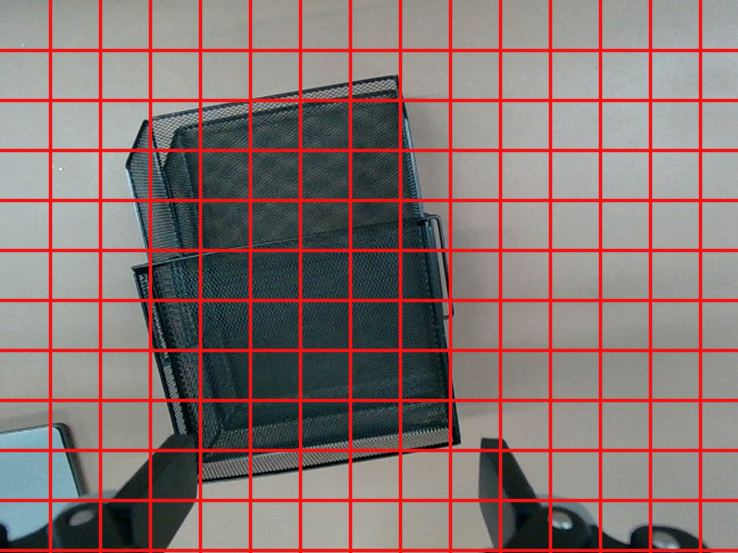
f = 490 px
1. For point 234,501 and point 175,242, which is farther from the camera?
point 234,501
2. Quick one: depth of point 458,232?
541mm
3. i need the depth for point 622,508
588mm
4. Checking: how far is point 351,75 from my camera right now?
518mm
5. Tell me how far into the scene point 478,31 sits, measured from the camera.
508mm
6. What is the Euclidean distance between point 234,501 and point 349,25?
571mm
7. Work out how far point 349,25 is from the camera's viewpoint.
510mm
